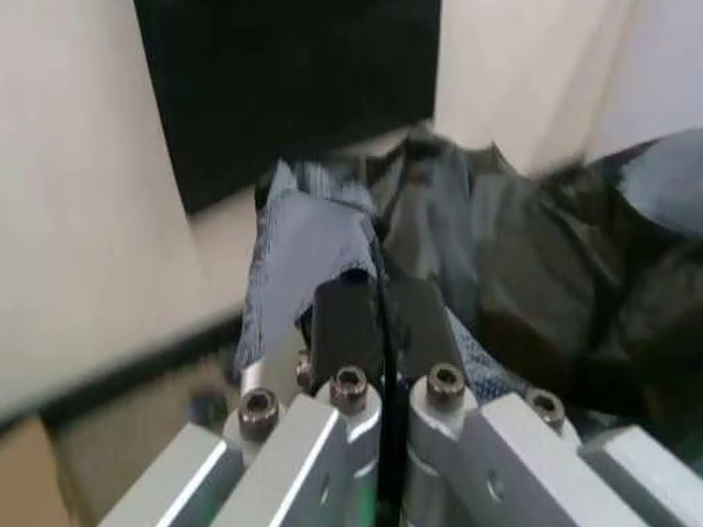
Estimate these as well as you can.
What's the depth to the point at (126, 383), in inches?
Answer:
21.9
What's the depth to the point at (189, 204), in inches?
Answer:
17.6
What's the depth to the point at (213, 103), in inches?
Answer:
16.2
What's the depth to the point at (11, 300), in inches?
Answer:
17.5
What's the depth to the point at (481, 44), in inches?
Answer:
23.3
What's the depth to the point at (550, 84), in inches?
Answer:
27.8
